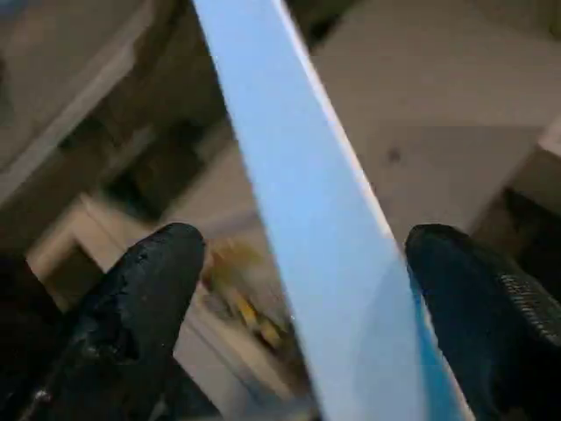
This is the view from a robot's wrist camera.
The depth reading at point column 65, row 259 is 32.3 inches.
